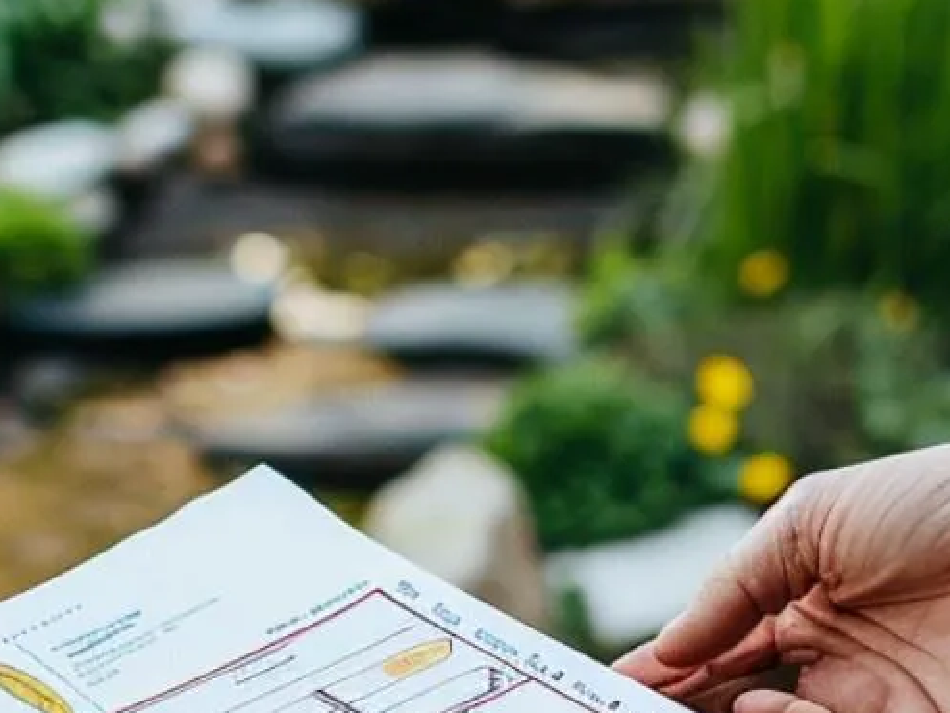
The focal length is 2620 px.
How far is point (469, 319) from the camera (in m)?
4.570
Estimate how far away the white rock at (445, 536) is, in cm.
351.0
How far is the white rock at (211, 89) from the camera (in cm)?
543.0
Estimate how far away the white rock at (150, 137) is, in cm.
528.5
